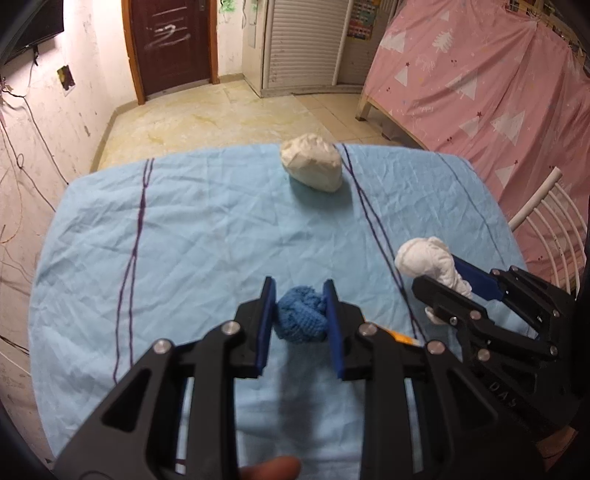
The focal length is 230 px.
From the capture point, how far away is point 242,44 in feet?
5.468

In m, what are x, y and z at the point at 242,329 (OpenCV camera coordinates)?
(-0.021, 0.036, 0.078)

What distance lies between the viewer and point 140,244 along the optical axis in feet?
0.487

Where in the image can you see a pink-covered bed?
[479,92]

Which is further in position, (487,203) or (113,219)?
(487,203)

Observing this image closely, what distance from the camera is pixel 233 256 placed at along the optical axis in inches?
6.16

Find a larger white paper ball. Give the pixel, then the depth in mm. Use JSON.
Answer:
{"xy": [312, 162], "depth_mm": 168}

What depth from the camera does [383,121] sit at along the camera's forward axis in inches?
66.48

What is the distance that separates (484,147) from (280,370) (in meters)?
1.433

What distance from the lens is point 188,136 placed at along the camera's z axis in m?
1.393

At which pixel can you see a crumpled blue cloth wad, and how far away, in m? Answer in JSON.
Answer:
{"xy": [301, 319], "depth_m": 0.105}

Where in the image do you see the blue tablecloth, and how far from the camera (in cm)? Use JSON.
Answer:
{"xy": [184, 229], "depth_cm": 16.2}

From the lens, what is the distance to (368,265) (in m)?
0.167

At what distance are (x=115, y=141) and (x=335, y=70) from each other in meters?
2.123

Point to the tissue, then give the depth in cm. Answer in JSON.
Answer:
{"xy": [427, 260], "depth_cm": 12.7}

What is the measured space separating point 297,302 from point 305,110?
6.300 ft

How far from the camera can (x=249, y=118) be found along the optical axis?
156.5 cm

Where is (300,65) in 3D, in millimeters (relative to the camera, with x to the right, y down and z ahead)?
(16, -1494, 1632)

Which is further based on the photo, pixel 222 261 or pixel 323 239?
pixel 323 239

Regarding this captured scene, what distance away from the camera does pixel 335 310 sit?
0.091 metres

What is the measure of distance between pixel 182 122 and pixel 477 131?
6.737 ft

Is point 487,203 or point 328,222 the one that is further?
point 487,203
